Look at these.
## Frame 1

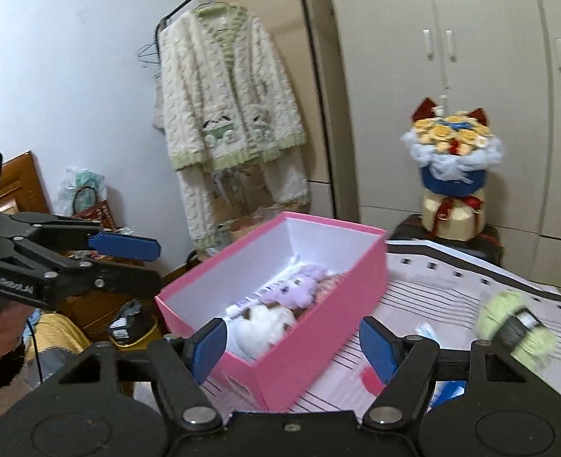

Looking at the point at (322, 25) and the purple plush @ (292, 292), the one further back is the point at (322, 25).
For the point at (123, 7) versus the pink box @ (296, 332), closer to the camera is the pink box @ (296, 332).
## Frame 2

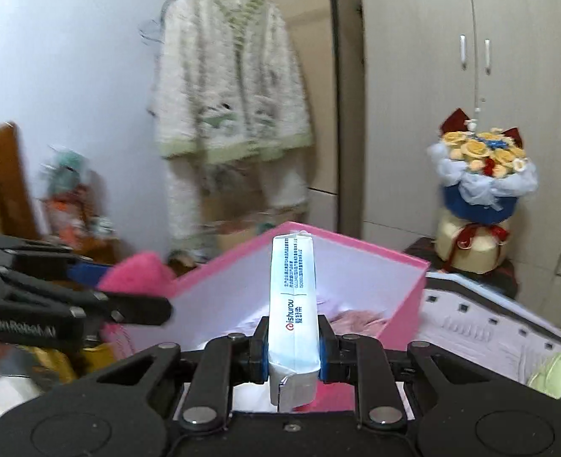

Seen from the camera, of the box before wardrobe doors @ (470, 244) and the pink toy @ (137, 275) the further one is the box before wardrobe doors.
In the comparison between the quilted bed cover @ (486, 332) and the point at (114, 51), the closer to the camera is the quilted bed cover @ (486, 332).
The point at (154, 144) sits one hundred forty-seven centimetres from the camera.
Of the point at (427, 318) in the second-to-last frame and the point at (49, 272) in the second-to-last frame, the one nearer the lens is the point at (49, 272) in the second-to-last frame.
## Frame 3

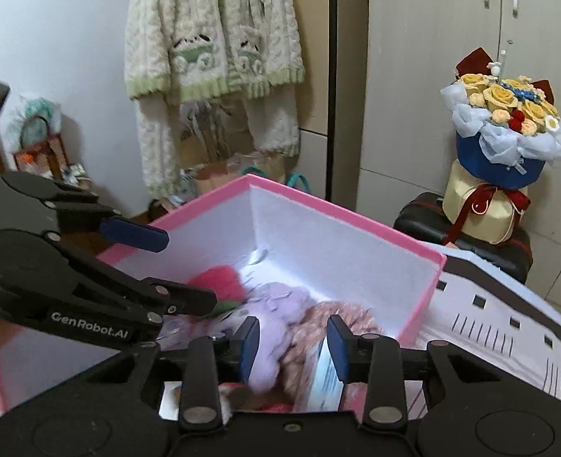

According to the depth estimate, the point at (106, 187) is one hundred thirty-six centimetres from the camera.
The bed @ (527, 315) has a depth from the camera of twenty-nine centimetres.
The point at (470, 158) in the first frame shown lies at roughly sixty-six centimetres from the camera.
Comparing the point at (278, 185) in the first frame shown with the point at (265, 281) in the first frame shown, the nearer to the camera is the point at (265, 281) in the first frame shown.
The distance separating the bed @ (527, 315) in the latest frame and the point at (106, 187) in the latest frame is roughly one hundred sixty-one centimetres.
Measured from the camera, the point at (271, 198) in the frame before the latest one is one hundred thirty-four centimetres away.
